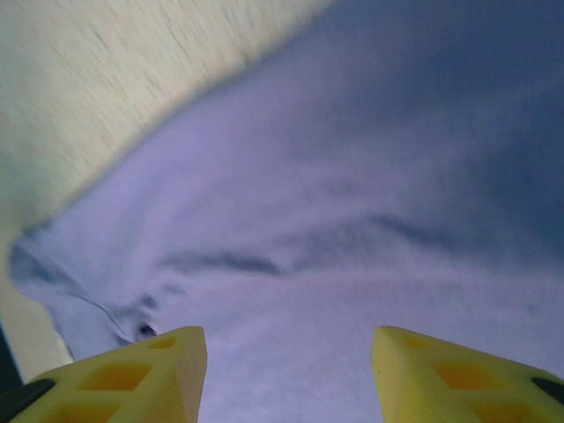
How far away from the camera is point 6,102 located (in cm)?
33.4

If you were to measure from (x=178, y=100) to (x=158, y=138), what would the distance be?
0.030 metres

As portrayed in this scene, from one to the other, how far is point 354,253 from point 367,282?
0.013m

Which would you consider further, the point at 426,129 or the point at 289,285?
the point at 289,285

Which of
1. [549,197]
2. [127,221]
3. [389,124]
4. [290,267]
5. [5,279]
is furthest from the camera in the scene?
[5,279]

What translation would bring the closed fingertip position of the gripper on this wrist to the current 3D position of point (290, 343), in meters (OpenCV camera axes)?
(0.002, 0.033, 0.087)

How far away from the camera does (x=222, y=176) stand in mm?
181

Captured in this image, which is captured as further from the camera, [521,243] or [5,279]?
[5,279]

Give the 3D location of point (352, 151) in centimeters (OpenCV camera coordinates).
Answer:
(2.7, -2.5, 13.5)

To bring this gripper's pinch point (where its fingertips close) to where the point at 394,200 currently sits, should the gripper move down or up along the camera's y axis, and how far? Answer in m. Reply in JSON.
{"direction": "up", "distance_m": 0.040}

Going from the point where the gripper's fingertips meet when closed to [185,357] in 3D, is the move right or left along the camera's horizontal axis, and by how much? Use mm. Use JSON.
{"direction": "left", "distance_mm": 23}

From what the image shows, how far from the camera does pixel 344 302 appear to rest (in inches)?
6.06

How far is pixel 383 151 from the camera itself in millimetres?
127

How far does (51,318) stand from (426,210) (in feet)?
1.533

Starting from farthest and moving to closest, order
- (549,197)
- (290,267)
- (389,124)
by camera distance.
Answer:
(290,267), (389,124), (549,197)

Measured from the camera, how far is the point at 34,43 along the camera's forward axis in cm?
26.9

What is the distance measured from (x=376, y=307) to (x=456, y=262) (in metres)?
0.039

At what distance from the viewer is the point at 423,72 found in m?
0.113

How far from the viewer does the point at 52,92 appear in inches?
10.72

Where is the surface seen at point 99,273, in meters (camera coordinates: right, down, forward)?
(-0.163, 0.052, 0.302)

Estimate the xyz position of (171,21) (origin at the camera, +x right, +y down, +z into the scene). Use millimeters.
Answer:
(-57, -99, 176)

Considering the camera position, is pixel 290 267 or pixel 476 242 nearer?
pixel 476 242

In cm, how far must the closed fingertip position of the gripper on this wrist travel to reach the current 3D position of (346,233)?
6.4

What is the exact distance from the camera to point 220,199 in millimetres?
186

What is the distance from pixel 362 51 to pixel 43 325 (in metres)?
0.520

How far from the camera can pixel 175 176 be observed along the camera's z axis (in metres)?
0.204

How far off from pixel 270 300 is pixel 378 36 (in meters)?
0.130
